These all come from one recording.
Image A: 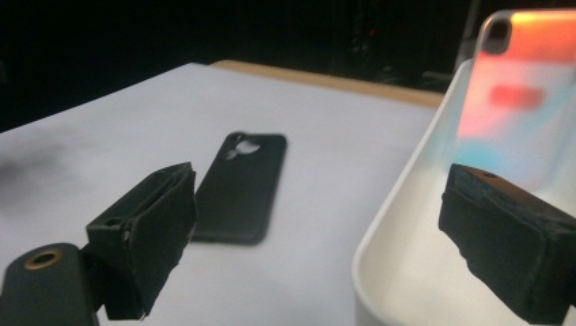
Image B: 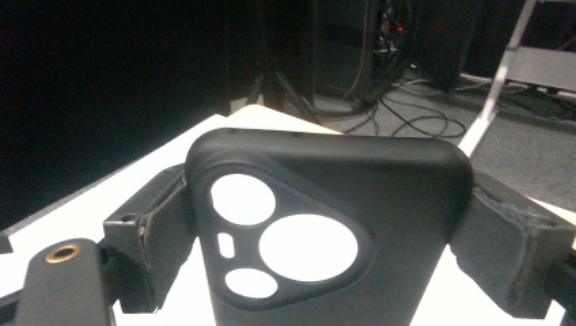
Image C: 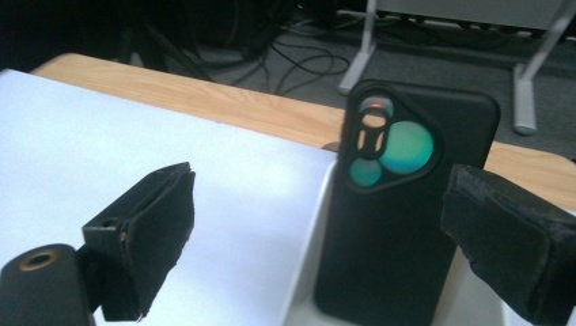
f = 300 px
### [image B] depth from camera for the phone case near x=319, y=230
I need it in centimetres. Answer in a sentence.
It's about 8 cm away.

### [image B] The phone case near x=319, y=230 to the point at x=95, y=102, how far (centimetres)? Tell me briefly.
119 cm

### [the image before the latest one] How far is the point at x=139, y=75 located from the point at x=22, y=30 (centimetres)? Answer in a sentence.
My estimate is 35 cm.

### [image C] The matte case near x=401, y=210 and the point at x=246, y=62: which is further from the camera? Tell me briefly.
the point at x=246, y=62

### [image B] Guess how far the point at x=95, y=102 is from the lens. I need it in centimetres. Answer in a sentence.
That's 103 cm.

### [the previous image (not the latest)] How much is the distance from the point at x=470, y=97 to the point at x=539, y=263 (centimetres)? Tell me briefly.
201 cm or so.

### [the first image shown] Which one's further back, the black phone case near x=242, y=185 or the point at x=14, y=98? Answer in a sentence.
The point at x=14, y=98 is further away.

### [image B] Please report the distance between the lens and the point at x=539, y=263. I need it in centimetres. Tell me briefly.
Depth: 6 cm.

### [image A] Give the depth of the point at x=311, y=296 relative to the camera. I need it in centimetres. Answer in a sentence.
I'd say 20 cm.

